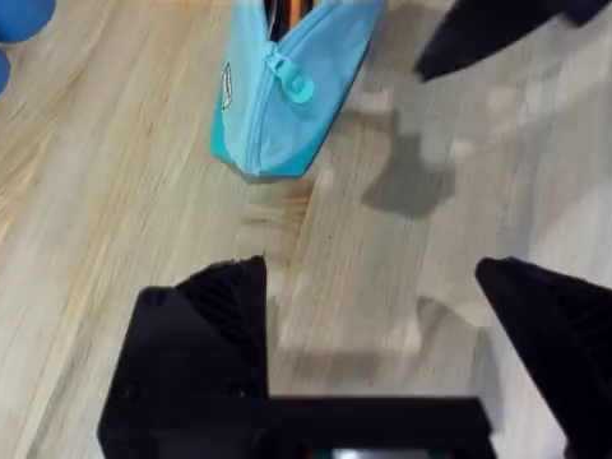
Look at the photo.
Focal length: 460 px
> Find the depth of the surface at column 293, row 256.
34.6 centimetres
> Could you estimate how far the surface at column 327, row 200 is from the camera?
35.8 centimetres
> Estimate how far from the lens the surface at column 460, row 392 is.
31.8 centimetres
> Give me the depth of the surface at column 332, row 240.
34.9 centimetres
